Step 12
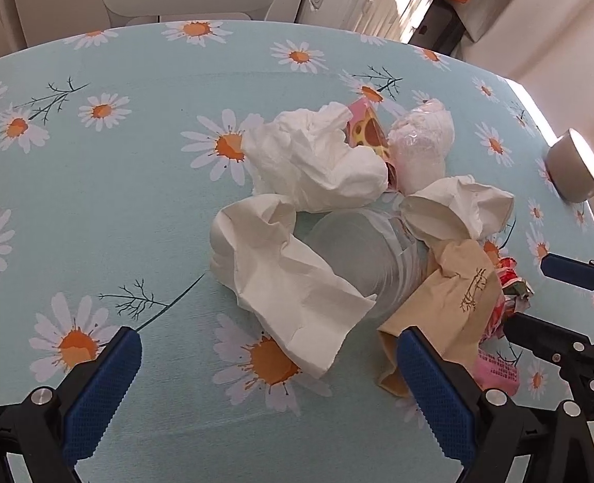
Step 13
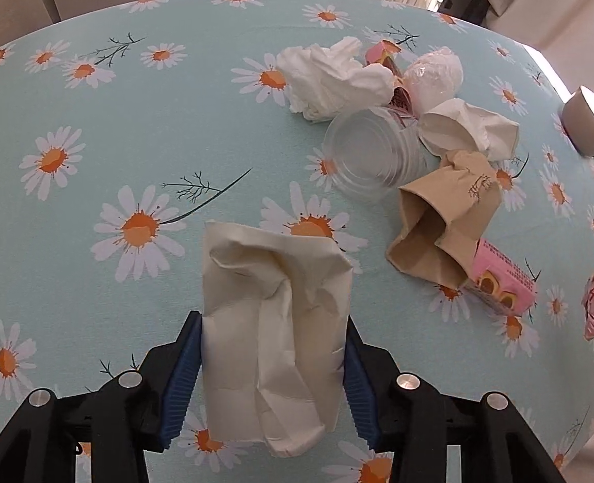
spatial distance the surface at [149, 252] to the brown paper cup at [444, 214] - 16.6 centimeters
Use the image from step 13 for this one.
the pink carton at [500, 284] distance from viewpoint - 17.9 centimeters
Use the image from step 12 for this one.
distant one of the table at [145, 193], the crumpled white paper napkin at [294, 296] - the table
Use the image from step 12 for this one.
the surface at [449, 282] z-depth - 15.0 centimeters
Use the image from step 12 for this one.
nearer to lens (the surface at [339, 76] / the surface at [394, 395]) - the surface at [394, 395]
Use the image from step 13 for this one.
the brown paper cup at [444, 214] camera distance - 15.3 centimeters
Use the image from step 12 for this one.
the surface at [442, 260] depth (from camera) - 16.7 centimeters
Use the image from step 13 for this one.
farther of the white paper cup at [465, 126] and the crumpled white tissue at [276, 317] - the white paper cup
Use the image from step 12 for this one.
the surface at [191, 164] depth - 18.8 centimeters
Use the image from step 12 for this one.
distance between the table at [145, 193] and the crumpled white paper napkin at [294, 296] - 11.0 centimeters
